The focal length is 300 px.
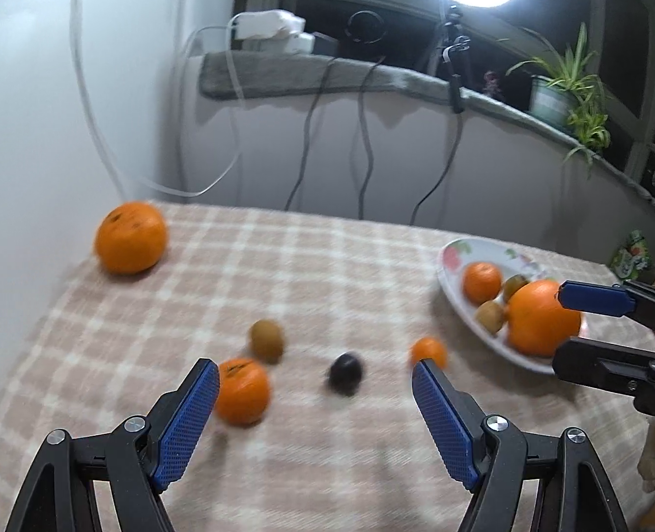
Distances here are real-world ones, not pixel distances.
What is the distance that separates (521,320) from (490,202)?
16.38 inches

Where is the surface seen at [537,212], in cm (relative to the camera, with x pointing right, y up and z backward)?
(46.7, 12.5, -54.6)

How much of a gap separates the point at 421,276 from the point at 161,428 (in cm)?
26.5

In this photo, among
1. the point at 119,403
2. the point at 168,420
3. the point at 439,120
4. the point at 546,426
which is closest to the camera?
the point at 168,420

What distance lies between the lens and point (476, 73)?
3.088 feet

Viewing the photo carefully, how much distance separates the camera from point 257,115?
435mm

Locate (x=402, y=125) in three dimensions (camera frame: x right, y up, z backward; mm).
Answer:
(124, 233, -451)

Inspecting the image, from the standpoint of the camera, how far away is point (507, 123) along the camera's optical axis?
0.436 m

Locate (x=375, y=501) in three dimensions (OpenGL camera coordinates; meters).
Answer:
(0.027, -0.123, -0.122)

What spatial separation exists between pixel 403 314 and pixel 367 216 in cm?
34.2

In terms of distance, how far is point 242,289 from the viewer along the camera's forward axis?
241mm

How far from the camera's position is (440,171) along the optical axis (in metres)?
0.502

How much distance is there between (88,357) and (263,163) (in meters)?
0.411

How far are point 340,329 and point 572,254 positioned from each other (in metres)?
0.765

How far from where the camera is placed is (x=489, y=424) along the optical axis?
0.070 m

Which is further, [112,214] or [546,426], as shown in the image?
[112,214]

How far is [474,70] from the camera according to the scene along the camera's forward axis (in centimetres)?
93.8

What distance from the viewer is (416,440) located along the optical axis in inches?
6.07

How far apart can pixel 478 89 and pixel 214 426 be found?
53.09 inches

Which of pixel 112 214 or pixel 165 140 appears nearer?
pixel 112 214

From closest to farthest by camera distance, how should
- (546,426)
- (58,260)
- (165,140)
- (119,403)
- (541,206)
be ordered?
(119,403) < (546,426) < (58,260) < (165,140) < (541,206)

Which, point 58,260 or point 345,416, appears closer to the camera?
point 345,416

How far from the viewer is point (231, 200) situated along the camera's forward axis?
524 mm
